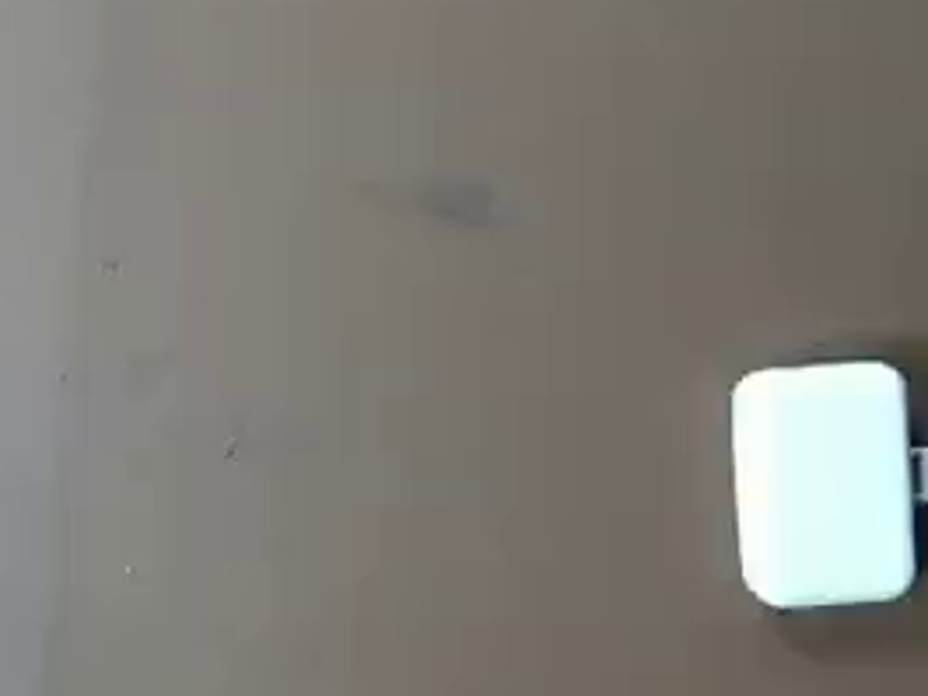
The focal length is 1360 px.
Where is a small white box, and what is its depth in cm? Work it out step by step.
Location: (824, 459)
Edges: (819, 363), (833, 604)
Span in the image = sqrt((833 - 819)^2 + (604 - 363)^2) = 241 px
Actual span: about 10.9 cm
Distance = focal length * actual span / span in the image = 1360 * 10.9 / 241 = 61.5 cm
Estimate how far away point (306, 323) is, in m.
0.632
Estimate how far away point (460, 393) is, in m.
0.635
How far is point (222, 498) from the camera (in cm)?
63.5
